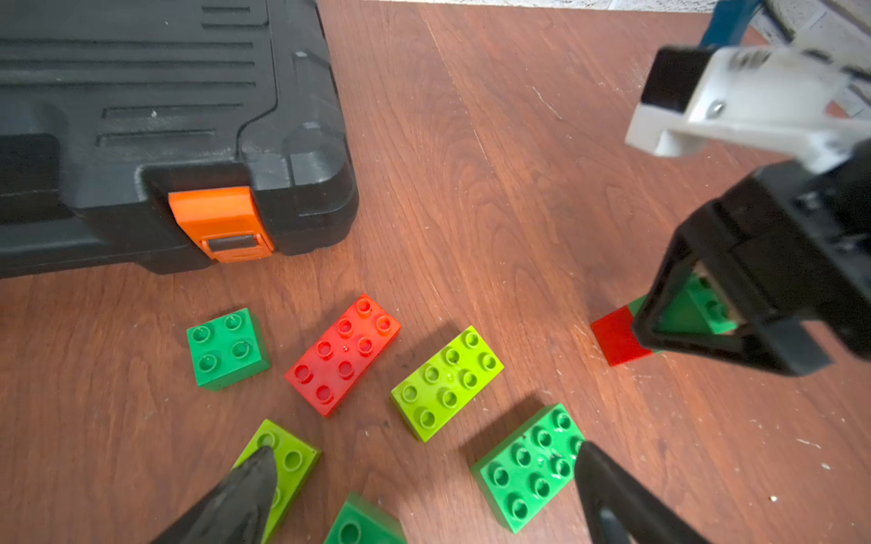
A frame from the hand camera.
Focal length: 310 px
Prompt: Estimate how far the case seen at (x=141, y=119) sits to the left or right of the gripper tips. Use centimeters.
Response: Estimate: 14.1 cm to the left.

Prompt: Homework: in the wrist camera image, how far above or below the gripper axis is the case (centimeters)?
Response: Looks like 8.7 cm up.

Prompt: What lateral offset separates the green square from the gripper's fingertips (centimeters)?
Response: Close to 11.2 cm to the left.

Prompt: So how far away from us is the case in this picture (centimeters)?
Response: I'd say 14.9 cm.

Prompt: i need the depth for the green square
Use centimeters.
Response: The camera is 17.0 cm from the green square.

